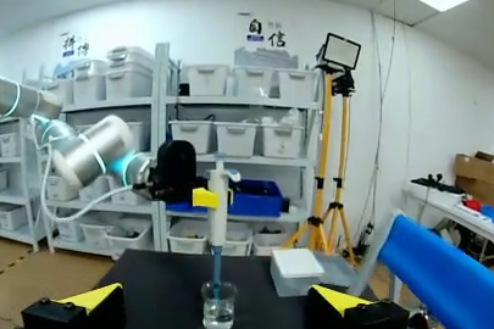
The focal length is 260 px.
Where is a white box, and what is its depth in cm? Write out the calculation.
Position in the image: (234, 135)
Endpoints: (217, 138), (253, 140)
Apparent size = √((253 - 217)² + (140 - 138)²) = 36 px
Physical size ≈ 24.6 cm
Depth = focal length · physical size / apparent size = 260 · 24.6 / 36 = 177.7 cm
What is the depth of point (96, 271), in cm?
193.5
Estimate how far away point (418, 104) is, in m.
2.039
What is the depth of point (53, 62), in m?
2.184
